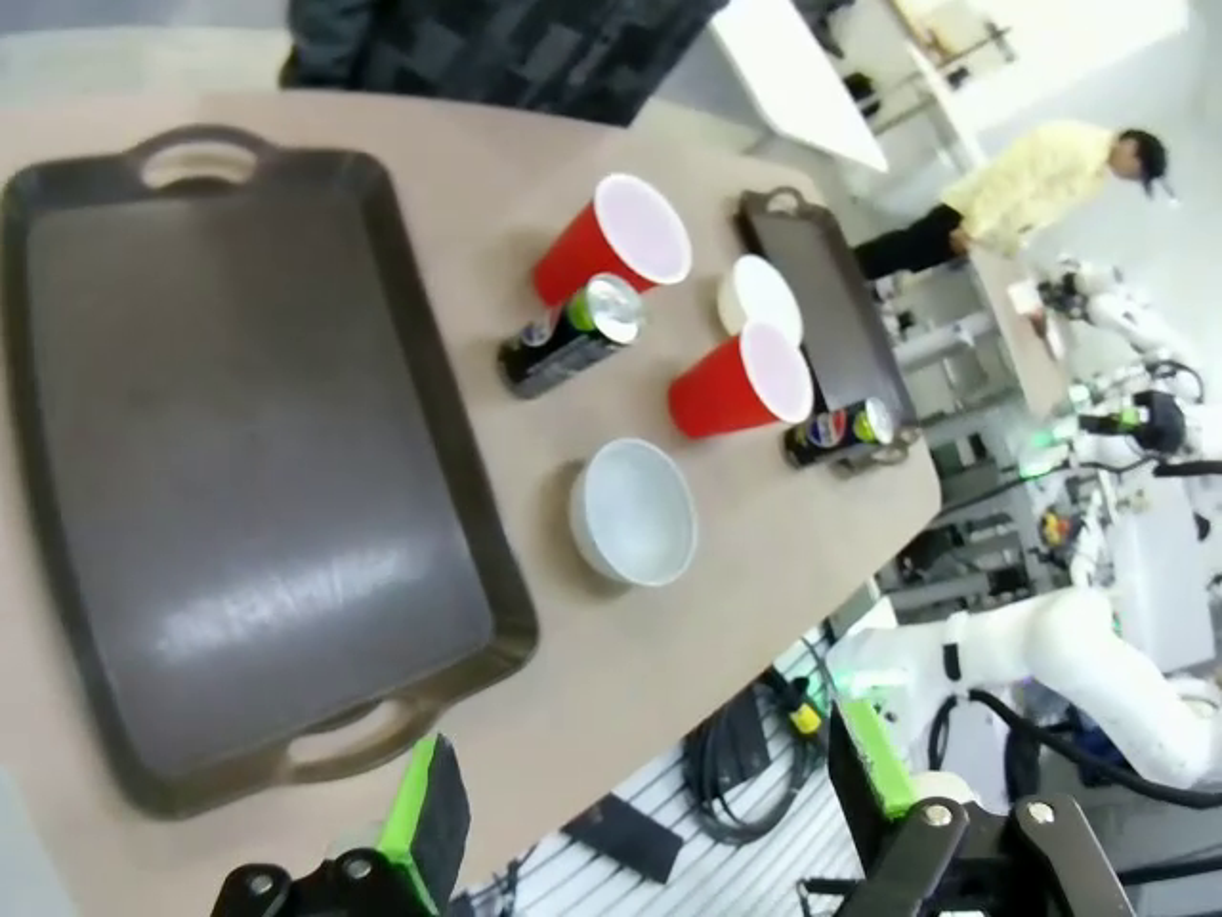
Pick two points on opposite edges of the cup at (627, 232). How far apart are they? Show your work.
Real span ≈ 11.0 cm
Endpoints: (553, 244), (683, 224)
Span in the image = sqrt((683 - 553)^2 + (244 - 224)^2) = 132 px
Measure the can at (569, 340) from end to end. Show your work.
Real span ≈ 11.8 cm
Endpoints: (508, 384), (637, 292)
Span in the image = sqrt((637 - 508)^2 + (384 - 292)^2) = 158 px
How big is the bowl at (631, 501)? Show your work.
Real span ≈ 10.9 cm
Endpoints: (632, 440), (632, 583)
Span in the image = 583 - 440 = 143 px
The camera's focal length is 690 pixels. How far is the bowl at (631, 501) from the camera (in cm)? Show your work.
Depth = focal length * real span / span in the image = 690 * 10.9 / 143 = 52.6 cm
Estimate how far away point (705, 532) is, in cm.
63.1
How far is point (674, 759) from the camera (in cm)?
72.1
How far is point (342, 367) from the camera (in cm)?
43.1
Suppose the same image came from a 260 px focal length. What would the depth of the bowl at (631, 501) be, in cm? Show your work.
Depth = focal length * real span / span in the image = 260 * 10.9 / 143 = 19.8 cm
